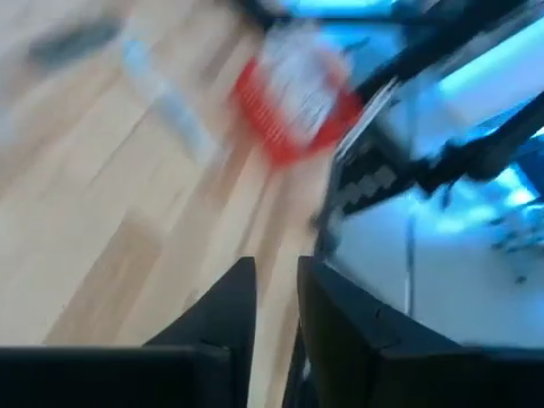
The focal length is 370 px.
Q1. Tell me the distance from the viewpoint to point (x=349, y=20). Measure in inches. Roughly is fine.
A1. Seen from the camera, point (x=349, y=20) lies at a depth of 24 inches.

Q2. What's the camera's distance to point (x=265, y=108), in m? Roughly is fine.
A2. The depth of point (x=265, y=108) is 0.48 metres.

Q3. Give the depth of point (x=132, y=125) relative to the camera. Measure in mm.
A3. From the viewpoint of this photo, point (x=132, y=125) is 383 millimetres away.

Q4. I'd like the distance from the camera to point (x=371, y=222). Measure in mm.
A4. Looking through the camera, point (x=371, y=222) is about 2368 millimetres away.

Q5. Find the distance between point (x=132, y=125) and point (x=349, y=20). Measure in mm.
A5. Measured in 3D, the distance from point (x=132, y=125) to point (x=349, y=20) is 411 millimetres.

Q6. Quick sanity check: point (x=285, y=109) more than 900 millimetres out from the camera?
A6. No.

